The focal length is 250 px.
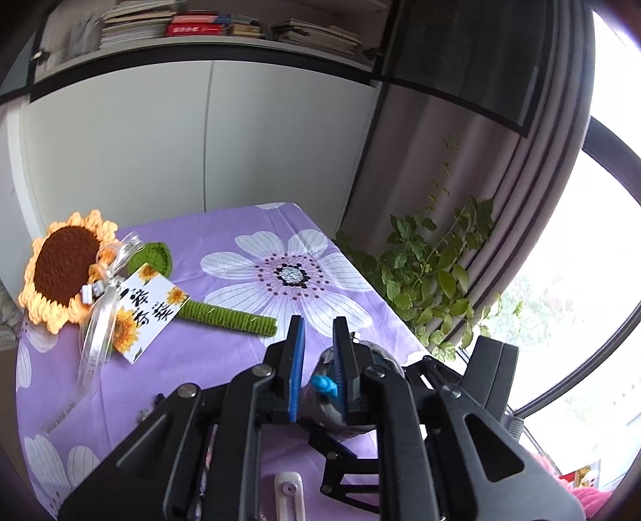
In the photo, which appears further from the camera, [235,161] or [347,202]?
[347,202]

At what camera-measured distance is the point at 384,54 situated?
569 millimetres

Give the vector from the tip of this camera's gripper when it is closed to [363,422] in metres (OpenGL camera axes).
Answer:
(0.014, -0.017, 0.064)

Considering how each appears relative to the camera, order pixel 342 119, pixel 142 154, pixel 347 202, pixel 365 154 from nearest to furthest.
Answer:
pixel 142 154
pixel 342 119
pixel 365 154
pixel 347 202

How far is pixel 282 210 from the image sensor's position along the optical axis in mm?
500

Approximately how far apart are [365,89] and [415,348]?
2.473 ft

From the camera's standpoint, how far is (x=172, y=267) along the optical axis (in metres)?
0.317

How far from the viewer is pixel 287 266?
1.230ft

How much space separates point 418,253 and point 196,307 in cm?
46.4

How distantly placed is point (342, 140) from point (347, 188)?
20.4 cm

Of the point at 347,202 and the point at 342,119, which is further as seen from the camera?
the point at 347,202

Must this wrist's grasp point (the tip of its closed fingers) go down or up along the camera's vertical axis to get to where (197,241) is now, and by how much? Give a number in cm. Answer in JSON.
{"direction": "up", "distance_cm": 6.9}

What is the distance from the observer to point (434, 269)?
63.9 cm

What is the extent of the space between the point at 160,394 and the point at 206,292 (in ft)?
0.499

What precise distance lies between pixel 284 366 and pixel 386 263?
1.747ft

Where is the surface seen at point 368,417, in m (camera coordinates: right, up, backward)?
(0.015, -0.049, -0.066)

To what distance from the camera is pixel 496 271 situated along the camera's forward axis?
568 millimetres

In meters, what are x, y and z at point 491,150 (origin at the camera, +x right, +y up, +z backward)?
(0.462, 0.305, -0.502)

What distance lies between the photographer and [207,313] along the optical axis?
0.833ft

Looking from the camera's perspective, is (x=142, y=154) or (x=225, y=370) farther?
(x=142, y=154)

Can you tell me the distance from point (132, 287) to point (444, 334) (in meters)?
0.698

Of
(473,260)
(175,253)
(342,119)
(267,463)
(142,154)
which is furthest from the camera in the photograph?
(342,119)

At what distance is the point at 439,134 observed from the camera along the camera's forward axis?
0.606 metres

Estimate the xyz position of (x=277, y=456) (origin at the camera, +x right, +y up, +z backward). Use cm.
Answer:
(-4.1, -18.1, -17.4)

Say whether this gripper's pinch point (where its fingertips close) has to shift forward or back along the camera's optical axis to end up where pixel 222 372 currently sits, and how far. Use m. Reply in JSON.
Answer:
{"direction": "forward", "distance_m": 0.098}

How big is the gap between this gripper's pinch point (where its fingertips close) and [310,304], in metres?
0.202

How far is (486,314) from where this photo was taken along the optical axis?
1.759 feet
